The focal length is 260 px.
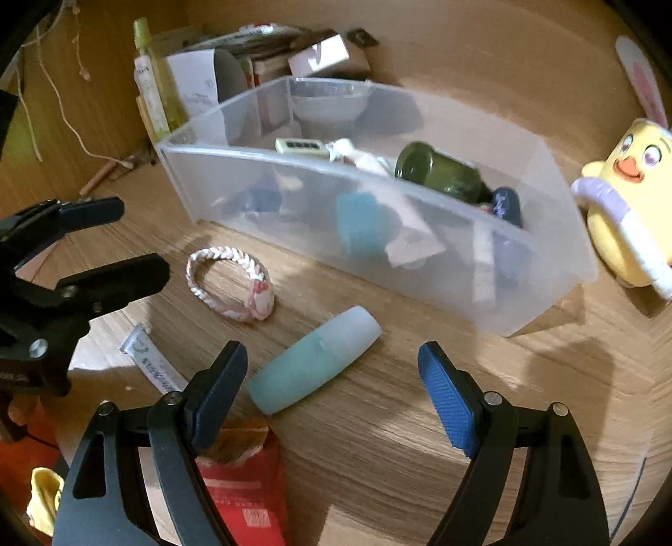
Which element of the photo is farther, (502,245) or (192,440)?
(502,245)

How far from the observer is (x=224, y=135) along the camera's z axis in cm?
17.5

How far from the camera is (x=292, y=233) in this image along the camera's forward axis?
0.151 meters

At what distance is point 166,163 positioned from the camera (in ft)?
0.460

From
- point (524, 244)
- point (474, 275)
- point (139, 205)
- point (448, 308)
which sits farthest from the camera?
point (139, 205)

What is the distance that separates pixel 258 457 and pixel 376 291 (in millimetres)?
110

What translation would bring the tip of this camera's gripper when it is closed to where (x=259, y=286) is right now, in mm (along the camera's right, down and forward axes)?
(-41, -32, 11)

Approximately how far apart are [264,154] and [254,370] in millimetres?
107

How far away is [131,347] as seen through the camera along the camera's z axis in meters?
0.121

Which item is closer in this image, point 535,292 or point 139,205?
point 535,292

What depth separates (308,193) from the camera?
116 millimetres

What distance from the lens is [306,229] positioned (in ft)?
0.464

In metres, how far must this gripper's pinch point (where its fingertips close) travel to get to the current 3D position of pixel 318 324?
0.018

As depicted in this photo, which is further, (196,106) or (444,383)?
(196,106)

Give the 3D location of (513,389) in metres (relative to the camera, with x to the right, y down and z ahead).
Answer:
(0.104, 0.063, 0.110)

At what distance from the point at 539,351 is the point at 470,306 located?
65mm

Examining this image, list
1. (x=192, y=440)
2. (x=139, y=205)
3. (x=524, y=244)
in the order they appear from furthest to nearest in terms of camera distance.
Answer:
1. (x=139, y=205)
2. (x=524, y=244)
3. (x=192, y=440)

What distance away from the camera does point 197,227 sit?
0.629 ft

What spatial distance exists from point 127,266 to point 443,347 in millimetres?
157

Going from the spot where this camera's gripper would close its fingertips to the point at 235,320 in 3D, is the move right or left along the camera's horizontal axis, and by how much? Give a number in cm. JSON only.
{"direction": "left", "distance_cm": 5.7}

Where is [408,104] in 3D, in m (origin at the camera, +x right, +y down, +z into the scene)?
(0.068, -0.153, 0.183)

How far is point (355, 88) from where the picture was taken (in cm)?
19.1

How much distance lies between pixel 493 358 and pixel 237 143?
0.248 meters

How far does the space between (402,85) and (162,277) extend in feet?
1.085

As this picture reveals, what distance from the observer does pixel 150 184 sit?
24.5cm

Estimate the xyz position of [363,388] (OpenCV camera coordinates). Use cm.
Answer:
(1.6, 5.4, 12.0)

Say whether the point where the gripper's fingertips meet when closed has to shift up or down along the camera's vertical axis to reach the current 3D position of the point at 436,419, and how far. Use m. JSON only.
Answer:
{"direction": "down", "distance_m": 0.034}
